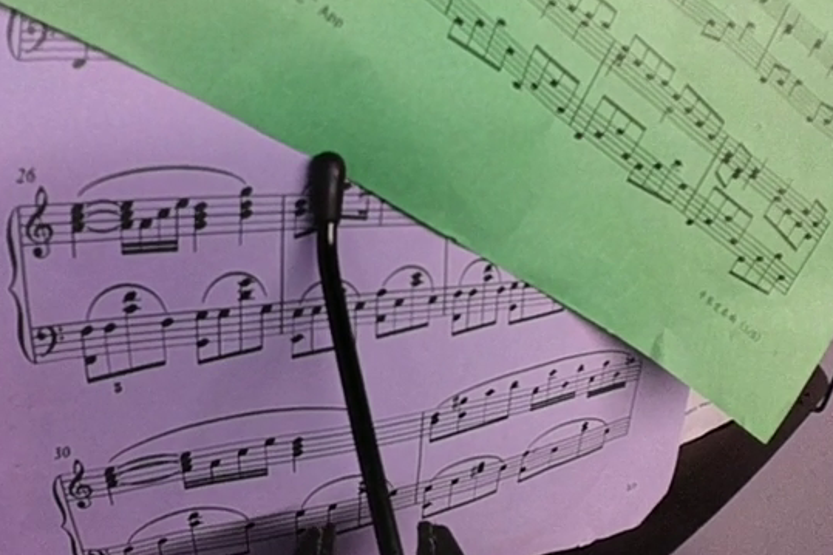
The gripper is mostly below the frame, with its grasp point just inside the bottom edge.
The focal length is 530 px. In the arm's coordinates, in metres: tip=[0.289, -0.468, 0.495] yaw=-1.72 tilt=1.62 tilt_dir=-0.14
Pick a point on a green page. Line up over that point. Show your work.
Green page: at (625, 105)
Spot straight below the gripper: (377, 546)
Offset right in the image ~ 0.050 m
Offset up in the image ~ 0.054 m
Image right, in the arm's axes = (cos(yaw), sin(yaw)) = (cos(-1.72), sin(-1.72)) = (-0.149, -0.989)
Image up, in the arm's axes = (-sin(yaw), cos(yaw)) = (0.989, -0.149)
Move = offset right * image right + offset up * image up = 0.050 * (-0.149, -0.989) + 0.054 * (0.989, -0.149) = (0.046, -0.057) m
New position = tip + move = (0.289, -0.468) + (0.046, -0.057) = (0.335, -0.525) m
Length of the move = sqrt(0.046**2 + (-0.057)**2) = 0.073 m
Lined up already (within 0.02 m)? 0.073 >= 0.02, so no
